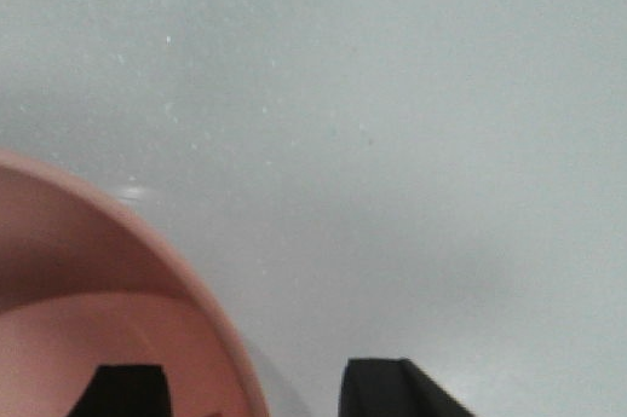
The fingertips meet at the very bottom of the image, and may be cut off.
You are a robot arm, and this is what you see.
Prompt: Looking at the image, how far left or right of the fingertips is the pink bowl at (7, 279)?
Response: Should be 64 millimetres left.

Prompt: How far is the pink bowl beyond where the jaws currently end, along the gripper axis?
Response: Roughly 44 millimetres.

